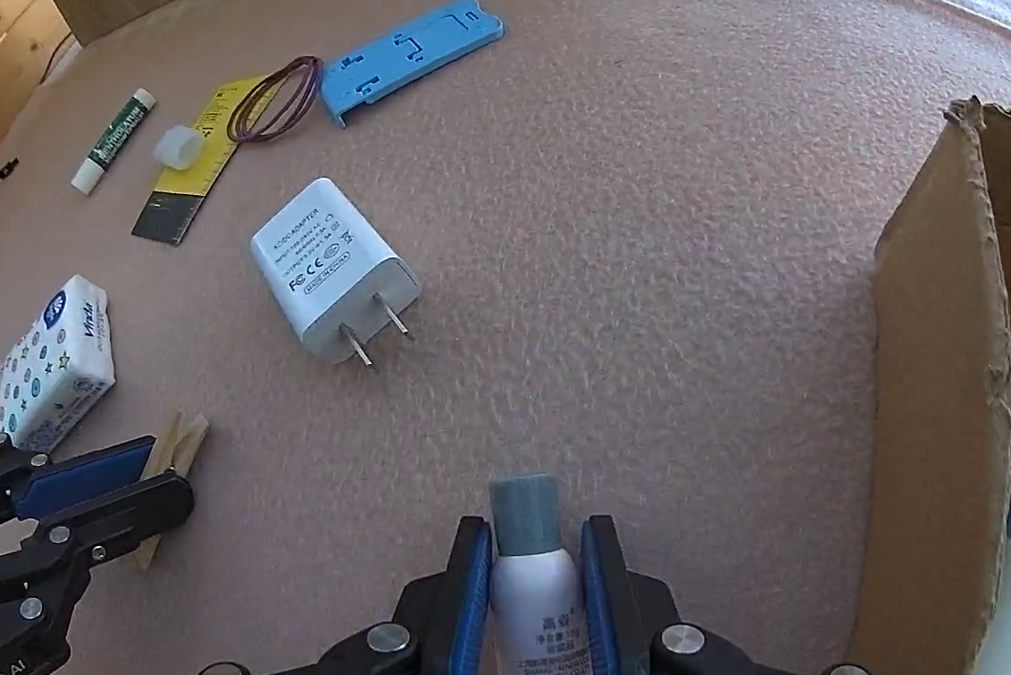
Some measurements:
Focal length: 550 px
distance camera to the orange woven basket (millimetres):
Not in this picture.
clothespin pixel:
<178, 446>
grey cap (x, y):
<526, 516>
